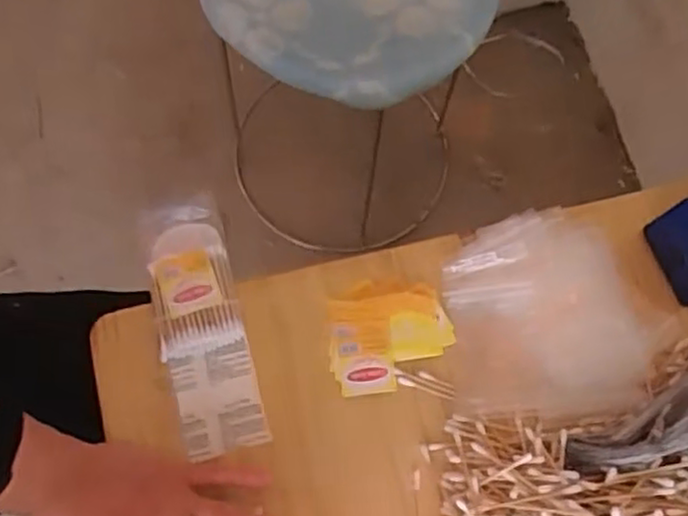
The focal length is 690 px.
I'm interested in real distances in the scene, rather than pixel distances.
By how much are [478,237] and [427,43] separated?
260 millimetres

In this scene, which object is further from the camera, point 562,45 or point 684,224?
point 562,45

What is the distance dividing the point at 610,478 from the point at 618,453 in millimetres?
17

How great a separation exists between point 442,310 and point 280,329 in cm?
12.2

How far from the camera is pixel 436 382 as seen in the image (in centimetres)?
49.7

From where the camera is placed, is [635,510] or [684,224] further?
[684,224]

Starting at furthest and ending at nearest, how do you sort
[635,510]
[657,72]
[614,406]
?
1. [657,72]
2. [614,406]
3. [635,510]

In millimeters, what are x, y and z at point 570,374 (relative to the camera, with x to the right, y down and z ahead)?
(160, 83, 487)

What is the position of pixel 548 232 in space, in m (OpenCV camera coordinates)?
(0.155, -0.019, 0.522)

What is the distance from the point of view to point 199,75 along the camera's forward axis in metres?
1.085

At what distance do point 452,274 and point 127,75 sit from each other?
79.3cm

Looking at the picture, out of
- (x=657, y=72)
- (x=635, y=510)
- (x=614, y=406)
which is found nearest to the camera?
(x=635, y=510)

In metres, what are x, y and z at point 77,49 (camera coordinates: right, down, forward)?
(-0.435, -0.340, 1.126)

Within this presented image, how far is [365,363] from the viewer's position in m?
0.499

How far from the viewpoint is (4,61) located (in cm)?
112.5

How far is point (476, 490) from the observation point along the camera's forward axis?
462 millimetres

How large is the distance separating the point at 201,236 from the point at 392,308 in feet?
0.505

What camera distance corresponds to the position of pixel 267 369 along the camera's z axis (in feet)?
1.693

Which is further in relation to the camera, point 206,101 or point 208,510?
point 206,101

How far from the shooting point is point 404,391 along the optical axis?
49.7cm

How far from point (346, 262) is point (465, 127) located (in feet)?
2.038

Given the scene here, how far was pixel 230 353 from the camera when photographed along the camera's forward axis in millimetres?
501

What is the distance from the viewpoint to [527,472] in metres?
0.451
